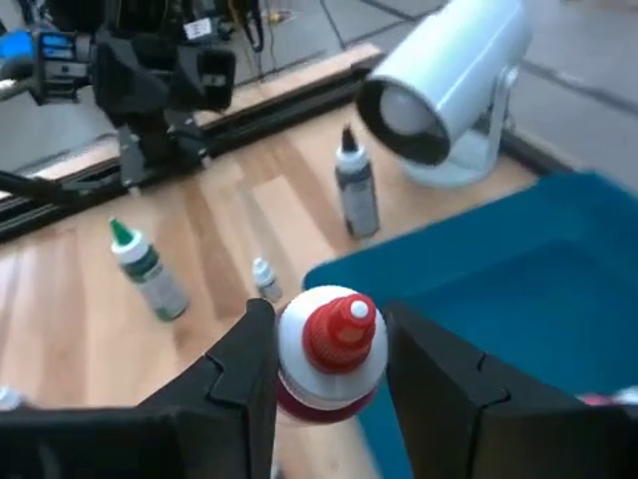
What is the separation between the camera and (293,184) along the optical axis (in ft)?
1.77

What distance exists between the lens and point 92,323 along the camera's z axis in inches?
16.93

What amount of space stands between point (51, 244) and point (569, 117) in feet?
7.12

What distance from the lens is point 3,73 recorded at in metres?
0.86

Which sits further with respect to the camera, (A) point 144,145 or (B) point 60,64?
(A) point 144,145

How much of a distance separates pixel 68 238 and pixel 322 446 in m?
0.44

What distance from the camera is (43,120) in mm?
3162

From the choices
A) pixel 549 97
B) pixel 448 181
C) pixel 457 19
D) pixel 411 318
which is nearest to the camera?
pixel 411 318

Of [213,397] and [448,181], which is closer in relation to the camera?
[213,397]

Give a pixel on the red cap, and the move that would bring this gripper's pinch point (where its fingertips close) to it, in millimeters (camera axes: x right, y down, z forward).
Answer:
(338, 338), offset (1, 1, -22)

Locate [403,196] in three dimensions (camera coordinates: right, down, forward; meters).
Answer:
(0.092, -0.048, 0.484)

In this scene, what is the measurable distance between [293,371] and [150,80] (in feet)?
1.04

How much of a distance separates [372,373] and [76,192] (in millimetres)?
596

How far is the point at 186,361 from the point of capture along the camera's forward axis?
0.38 meters

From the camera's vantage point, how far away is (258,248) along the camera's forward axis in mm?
467

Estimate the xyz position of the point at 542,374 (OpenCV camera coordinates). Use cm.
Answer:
(16.0, 9.7, 31.8)

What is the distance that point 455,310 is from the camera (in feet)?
1.21

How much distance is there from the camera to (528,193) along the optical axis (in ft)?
1.18
